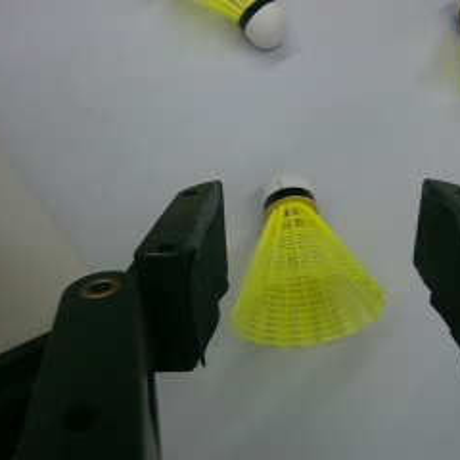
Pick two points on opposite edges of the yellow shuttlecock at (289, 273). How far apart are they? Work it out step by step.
Actual size ≈ 5.2 cm
Opposite edges: (235, 311), (337, 240)
Size in the image = sqrt((337 - 235)^2 + (311 - 240)^2) = 124 px
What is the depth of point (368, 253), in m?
0.223
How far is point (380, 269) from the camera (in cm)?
22.1
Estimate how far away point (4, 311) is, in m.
0.184
